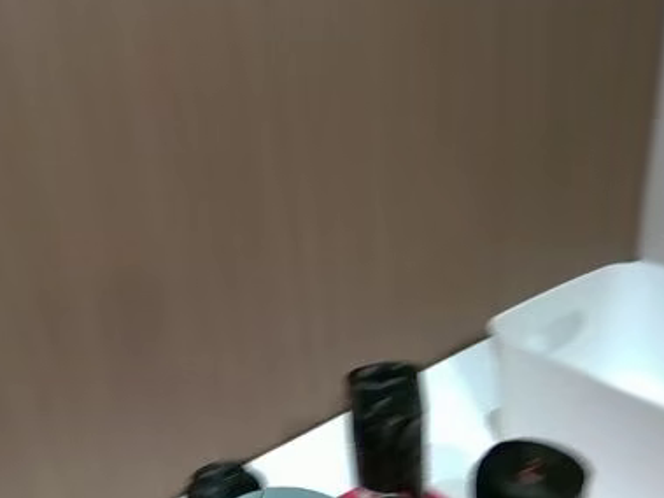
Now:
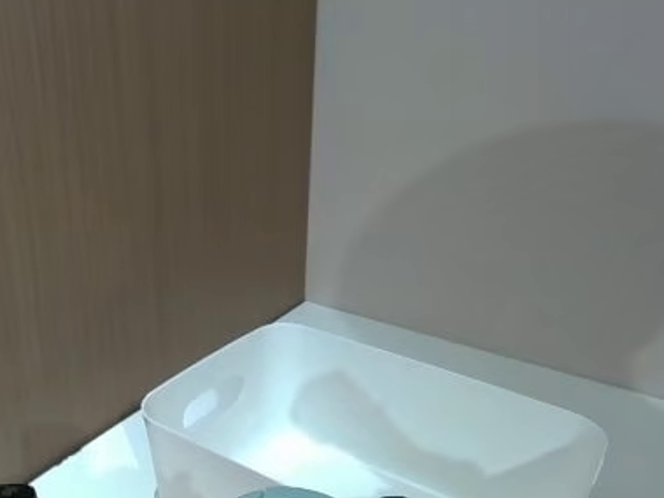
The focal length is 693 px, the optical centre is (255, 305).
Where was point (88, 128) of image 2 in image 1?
[443, 73]
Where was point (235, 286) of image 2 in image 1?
[567, 235]
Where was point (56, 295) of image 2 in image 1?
[405, 228]
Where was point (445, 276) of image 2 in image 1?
out of view
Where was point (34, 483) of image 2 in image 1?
hidden
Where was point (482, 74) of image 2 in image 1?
out of view
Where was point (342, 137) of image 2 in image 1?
out of view
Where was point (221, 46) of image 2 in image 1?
out of view
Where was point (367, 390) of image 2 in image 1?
out of view
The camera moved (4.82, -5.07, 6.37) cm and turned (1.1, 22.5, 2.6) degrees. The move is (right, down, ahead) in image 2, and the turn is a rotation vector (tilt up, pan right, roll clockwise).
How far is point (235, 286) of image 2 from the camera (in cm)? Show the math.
Match in image 1: (567, 235)
Lens distortion: small
With the camera's turn undone = (567, 235) rotated by (-1.1, -22.5, -2.6) degrees = (273, 247)
Disparity in y = 247 - 286 = -39 px
Pixels from centre = 247 - 305 = -58 px
Depth = (focal length * move down - pixels from centre * move ahead) / disparity = (693 * (-5.07) - (-58) * 6.37) / (-39) = (-3513.51 - (-369.46)) / (-39) = -3144.05 / (-39) = 80.6 cm
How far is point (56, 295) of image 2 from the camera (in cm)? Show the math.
Match in image 1: (405, 228)
Lens distortion: small
With the camera's turn undone = (405, 228) rotated by (-1.1, -22.5, -2.6) degrees = (126, 242)
Disparity in x = 126 - 56 = 70 px
Pixels from centre = 126 - 255 = -129 px
Depth = (focal length * move right - pixels from centre * move ahead) / disparity = (693 * 4.82 - (-129) * 6.37) / 70 = (3340.26 - (-821.73)) / 70 = 4161.99 / 70 = 59.5 cm
